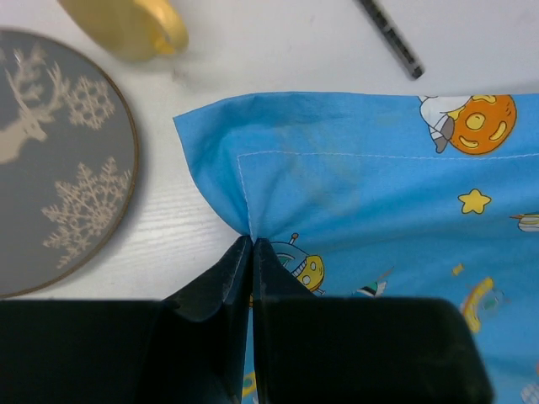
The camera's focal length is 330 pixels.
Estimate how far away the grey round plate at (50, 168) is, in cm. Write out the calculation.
Actual span ≈ 18.4 cm
Edge pixels: (69, 48), (69, 273)
Span in pixels = 273 - 48 = 225 px
Depth = focal length * actual span / span in pixels = 330 * 18.4 / 225 = 27.0 cm
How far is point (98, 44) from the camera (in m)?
0.265
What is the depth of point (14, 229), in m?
0.257
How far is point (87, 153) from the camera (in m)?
0.270
